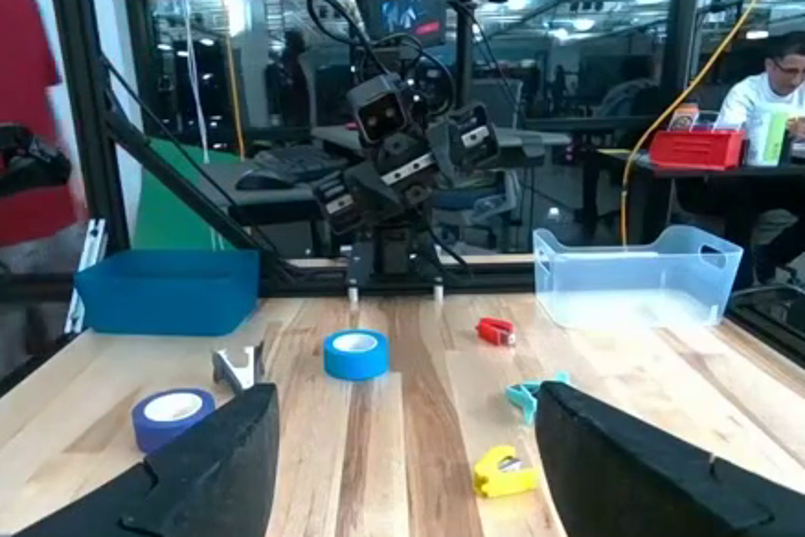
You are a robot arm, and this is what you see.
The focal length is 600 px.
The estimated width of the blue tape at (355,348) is 0.058 m.
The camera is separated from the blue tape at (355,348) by 0.582 m.
